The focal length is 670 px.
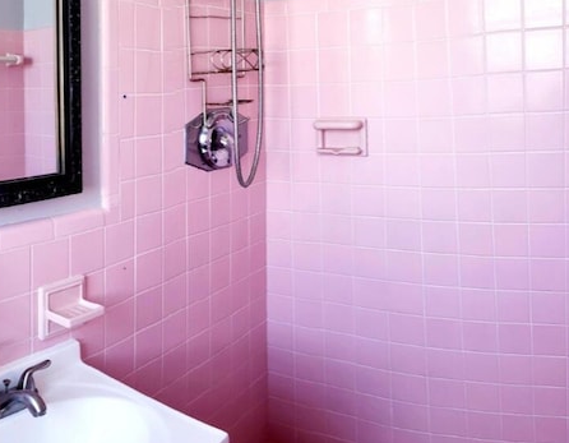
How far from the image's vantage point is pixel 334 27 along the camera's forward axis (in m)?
1.92

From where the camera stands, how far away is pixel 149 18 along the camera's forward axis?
1.53 meters

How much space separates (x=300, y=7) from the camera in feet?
6.39

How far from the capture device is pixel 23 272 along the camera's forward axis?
1260 millimetres

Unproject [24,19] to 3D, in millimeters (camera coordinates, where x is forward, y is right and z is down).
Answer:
(1249, -492, -382)

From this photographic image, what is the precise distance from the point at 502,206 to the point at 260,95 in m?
0.71

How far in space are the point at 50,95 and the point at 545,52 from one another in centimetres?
123

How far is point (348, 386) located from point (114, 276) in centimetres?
91

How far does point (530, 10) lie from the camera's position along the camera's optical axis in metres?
1.74

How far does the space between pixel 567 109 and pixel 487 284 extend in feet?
1.64

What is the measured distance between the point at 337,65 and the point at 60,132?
0.90 meters

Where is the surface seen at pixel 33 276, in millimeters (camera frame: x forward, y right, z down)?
(1279, -491, 107)

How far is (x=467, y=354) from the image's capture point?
192cm

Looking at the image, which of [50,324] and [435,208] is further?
[435,208]

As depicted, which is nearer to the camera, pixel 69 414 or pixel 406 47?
pixel 69 414

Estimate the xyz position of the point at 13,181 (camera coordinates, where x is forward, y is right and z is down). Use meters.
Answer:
(1.22, -0.50, -0.07)

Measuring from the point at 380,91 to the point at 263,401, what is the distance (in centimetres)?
104

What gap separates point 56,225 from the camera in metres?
1.32

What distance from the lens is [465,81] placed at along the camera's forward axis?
181 centimetres

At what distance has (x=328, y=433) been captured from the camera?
2.11 meters

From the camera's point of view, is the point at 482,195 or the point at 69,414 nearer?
the point at 69,414
